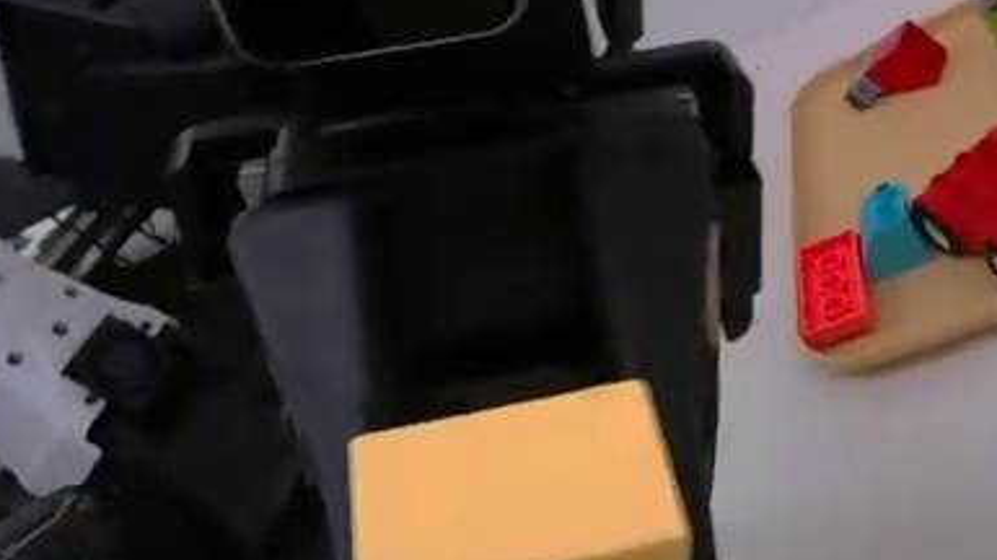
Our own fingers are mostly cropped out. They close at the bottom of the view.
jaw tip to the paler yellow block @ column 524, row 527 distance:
0.8 centimeters
